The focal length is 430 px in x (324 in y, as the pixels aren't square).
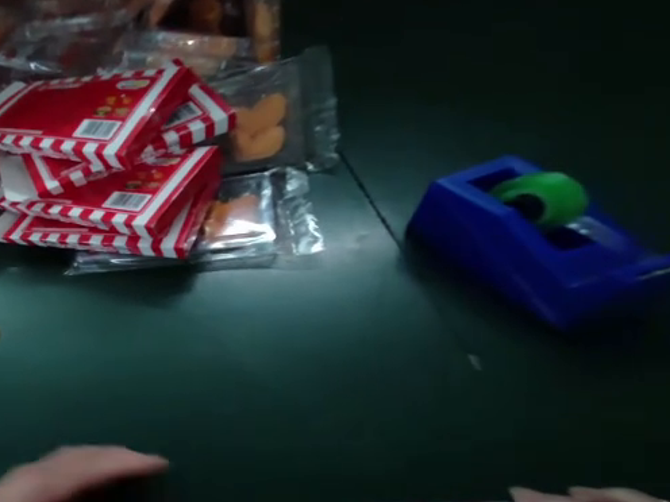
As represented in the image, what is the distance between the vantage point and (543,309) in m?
0.39

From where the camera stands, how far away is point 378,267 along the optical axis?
1.406ft

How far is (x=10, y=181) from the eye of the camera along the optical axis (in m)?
0.38

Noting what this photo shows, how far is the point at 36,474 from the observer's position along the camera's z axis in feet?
0.56

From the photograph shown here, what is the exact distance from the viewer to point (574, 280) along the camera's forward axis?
0.37m

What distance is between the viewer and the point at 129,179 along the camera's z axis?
393 mm

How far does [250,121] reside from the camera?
0.51m

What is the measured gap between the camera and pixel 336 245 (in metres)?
0.44

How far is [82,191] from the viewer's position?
38.9 cm
